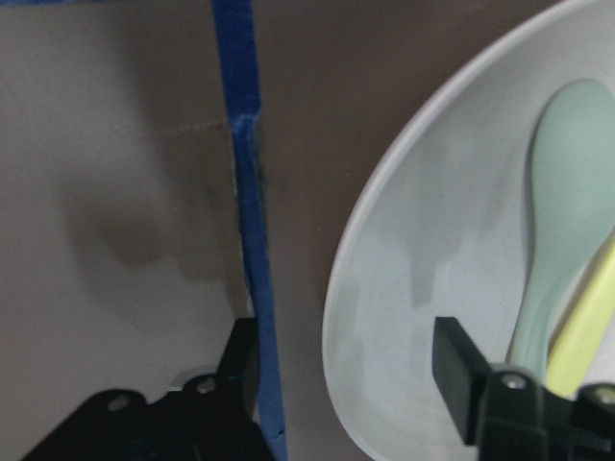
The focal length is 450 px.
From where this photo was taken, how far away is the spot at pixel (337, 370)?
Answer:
15.8 centimetres
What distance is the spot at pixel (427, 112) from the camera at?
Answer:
13.9 centimetres
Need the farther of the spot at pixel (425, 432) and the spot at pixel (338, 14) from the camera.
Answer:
the spot at pixel (425, 432)
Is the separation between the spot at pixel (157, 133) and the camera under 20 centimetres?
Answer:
yes
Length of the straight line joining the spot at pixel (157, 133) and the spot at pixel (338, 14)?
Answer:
6.1 centimetres
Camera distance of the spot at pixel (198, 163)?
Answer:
13.4 centimetres
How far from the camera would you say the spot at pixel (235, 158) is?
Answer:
13.6 centimetres
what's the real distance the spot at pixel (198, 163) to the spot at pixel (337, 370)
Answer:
8.5 centimetres
